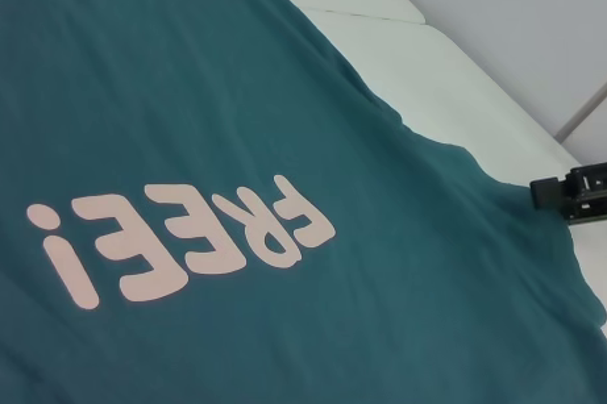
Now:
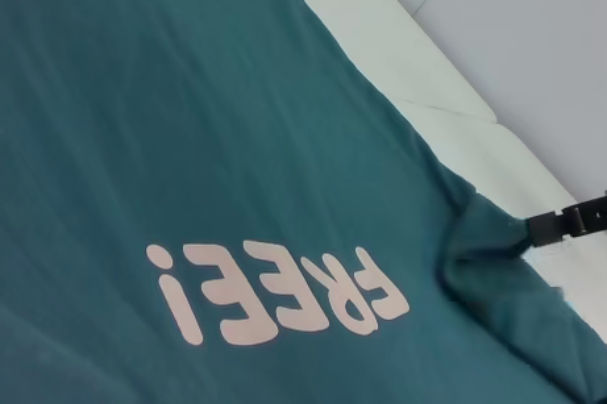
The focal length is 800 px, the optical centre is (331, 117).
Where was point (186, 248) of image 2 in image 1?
[75, 202]
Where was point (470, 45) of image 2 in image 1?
out of view
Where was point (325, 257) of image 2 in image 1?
[240, 190]
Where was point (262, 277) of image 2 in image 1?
[168, 222]
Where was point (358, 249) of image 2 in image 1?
[277, 177]
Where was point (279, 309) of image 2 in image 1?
[189, 255]
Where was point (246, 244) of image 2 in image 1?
[148, 188]
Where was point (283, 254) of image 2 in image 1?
[192, 194]
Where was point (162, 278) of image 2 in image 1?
[47, 240]
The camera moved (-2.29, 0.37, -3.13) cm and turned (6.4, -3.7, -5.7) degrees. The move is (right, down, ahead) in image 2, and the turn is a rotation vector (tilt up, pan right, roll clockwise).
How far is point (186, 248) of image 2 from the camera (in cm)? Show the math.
In image 1: (75, 202)
Lens distortion: small
Without the rotation = (75, 202) rotated by (-6.4, 3.7, 5.7) degrees = (116, 268)
Disparity in x = 116 − 186 = -70 px
Pixels from centre = 116 − 331 = -215 px
Depth = (focal length × move right − pixels from centre × move ahead) / disparity = (800 × (-2.29) − (-215) × (-3.13)) / (-70) = (-1832 − 672.95) / (-70) = -2504.95 / (-70) = 35.8 cm
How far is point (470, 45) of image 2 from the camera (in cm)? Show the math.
In image 1: out of view, so can't triangulate
Depth ≈ 99.2 cm
